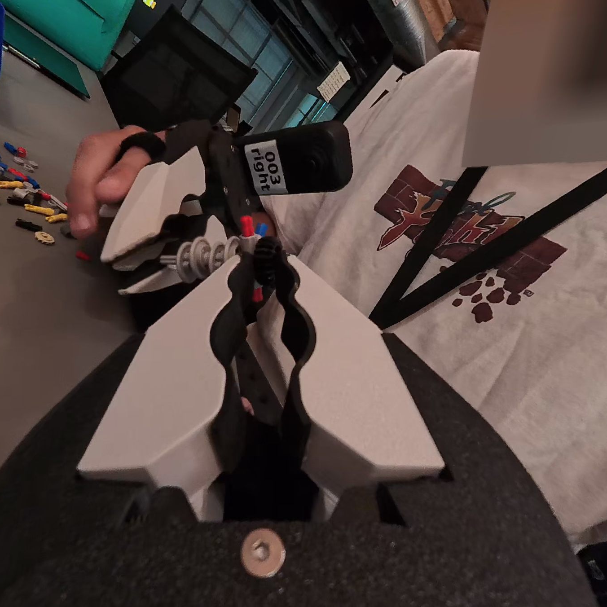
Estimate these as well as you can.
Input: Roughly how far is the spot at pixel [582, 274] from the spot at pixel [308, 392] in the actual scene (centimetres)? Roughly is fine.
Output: 24 centimetres.
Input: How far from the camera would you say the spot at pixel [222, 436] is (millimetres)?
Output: 70 millimetres.
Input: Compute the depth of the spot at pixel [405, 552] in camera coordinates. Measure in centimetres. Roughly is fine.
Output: 5 centimetres.
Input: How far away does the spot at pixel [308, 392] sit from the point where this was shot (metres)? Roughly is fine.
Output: 0.08 metres.
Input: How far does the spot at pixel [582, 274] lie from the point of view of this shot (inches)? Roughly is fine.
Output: 10 inches.
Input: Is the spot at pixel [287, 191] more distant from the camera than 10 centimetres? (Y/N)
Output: Y.
